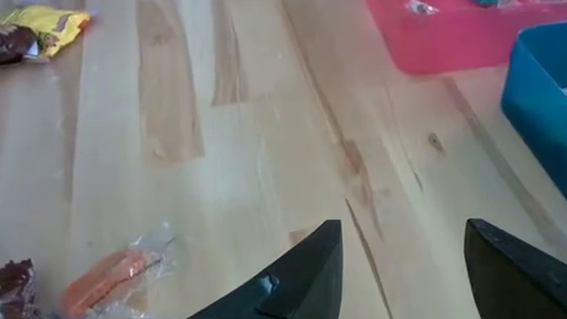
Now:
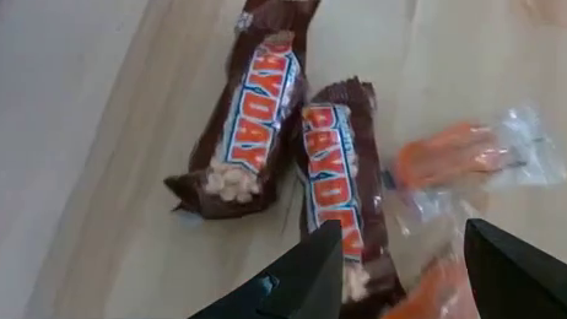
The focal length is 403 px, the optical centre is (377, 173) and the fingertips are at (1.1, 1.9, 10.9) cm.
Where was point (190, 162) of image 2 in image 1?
out of view
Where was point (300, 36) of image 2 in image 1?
out of view
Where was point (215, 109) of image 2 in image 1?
out of view
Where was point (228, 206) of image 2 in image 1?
out of view
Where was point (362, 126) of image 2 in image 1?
[15, 293]
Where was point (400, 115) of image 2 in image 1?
[66, 268]
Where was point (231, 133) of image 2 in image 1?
out of view
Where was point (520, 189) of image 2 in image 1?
[163, 279]
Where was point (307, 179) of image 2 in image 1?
out of view
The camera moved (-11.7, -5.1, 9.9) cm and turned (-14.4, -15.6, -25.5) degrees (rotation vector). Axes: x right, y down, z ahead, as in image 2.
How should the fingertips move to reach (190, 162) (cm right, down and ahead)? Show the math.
Same point in image 1: out of view, so can't triangulate
Depth by eye ≈ 14.3 cm
Right of the camera = (x - centre x) · depth / focal length = (190 - 377) · 14.3 / 403 = -6.6 cm
Down from the camera = (y - centre y) · depth / focal length = (162 - 173) · 14.3 / 403 = -0.4 cm
Offset = (right, down, depth) - fingertips = (-6.6, -0.4, 14.3) - (1.1, 1.9, 10.9) = (-7.7, -2.3, 3.4) cm
Is that point where the fingertips would close? no
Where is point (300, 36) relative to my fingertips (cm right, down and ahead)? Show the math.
Same point in image 1: out of view, so can't triangulate
Depth by eye ≈ 15.8 cm
Right of the camera = (x - centre x) · depth / focal length = (300 - 377) · 15.8 / 403 = -3.0 cm
Down from the camera = (y - centre y) · depth / focal length = (36 - 173) · 15.8 / 403 = -5.4 cm
Offset = (right, down, depth) - fingertips = (-3.0, -5.4, 15.8) - (1.1, 1.9, 10.9) = (-4.1, -7.3, 4.9) cm
Is that point where the fingertips would close? no
